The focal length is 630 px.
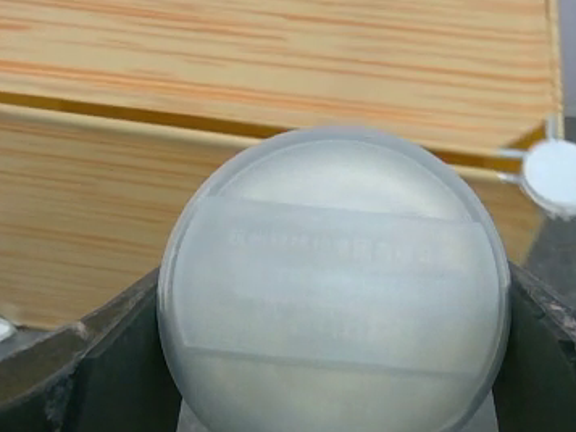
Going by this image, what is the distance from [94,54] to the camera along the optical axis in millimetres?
320

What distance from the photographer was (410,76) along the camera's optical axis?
30.2 cm

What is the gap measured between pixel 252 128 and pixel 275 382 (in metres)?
0.191

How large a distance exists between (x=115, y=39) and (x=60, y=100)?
4.6 cm

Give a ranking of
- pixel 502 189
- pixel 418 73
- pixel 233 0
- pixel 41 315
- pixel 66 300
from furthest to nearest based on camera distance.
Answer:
pixel 41 315
pixel 66 300
pixel 233 0
pixel 418 73
pixel 502 189

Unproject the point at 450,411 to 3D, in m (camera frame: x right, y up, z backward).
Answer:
(0.029, -0.035, -0.111)

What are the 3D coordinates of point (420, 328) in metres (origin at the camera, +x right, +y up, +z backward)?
(0.024, -0.020, -0.112)

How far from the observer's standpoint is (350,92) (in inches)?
11.67

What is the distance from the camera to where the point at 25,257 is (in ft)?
1.492

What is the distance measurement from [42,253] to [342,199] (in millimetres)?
372

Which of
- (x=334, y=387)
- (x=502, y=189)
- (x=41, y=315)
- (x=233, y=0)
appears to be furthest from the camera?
(x=41, y=315)

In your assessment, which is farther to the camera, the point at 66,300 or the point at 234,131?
the point at 66,300

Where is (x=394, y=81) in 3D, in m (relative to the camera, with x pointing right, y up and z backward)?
(0.052, 0.065, -0.300)

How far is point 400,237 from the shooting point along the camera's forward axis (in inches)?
4.52

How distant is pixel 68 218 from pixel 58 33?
0.376 feet

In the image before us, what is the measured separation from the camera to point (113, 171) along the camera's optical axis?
337 mm

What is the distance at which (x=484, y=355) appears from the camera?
0.112 meters

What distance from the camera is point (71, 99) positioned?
0.302 m

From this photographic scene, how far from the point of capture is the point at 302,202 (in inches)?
4.65

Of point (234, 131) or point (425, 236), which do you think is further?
point (234, 131)

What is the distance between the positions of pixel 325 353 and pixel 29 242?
36.6cm

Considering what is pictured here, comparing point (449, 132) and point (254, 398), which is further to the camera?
point (449, 132)

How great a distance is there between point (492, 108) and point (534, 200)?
0.171 feet
